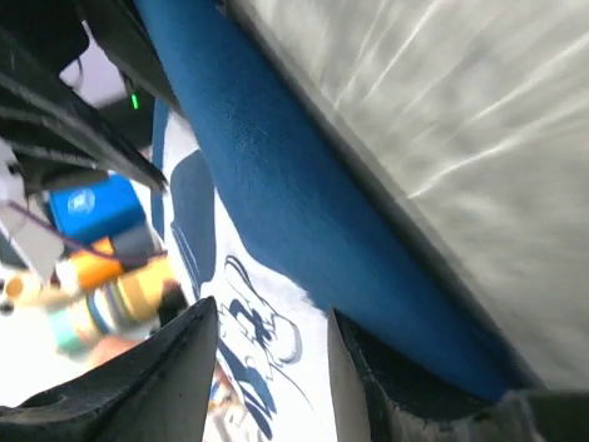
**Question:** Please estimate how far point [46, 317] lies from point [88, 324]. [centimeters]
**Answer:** 25.3 centimeters

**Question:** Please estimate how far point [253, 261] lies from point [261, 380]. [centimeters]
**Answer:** 6.8 centimeters

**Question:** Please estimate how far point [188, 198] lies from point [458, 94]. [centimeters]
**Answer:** 18.0 centimeters

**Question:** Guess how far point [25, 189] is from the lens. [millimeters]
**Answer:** 459 millimeters

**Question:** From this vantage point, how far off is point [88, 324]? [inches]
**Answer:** 100.0 inches

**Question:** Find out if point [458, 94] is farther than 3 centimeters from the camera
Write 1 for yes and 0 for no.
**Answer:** 1

